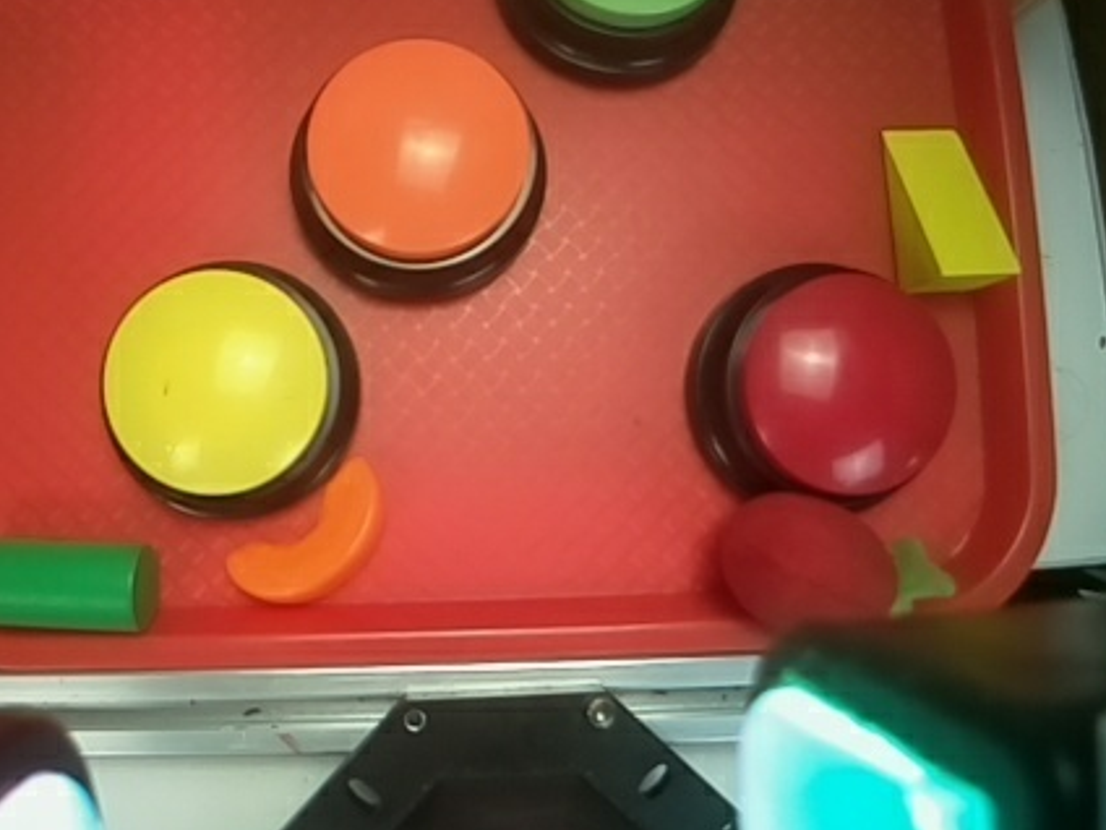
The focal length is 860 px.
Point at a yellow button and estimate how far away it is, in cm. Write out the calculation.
Location: (220, 382)
Edge pixels: (103, 382), (332, 382)
Apparent size = 332 − 103 = 229 px
True size ≈ 6.7 cm
Depth = focal length × true size / apparent size = 860 × 6.7 / 229 = 25.2 cm
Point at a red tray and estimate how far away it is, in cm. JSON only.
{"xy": [736, 103], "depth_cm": 30.1}
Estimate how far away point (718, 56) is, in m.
0.303
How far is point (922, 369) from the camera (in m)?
0.264
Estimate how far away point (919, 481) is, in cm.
29.0
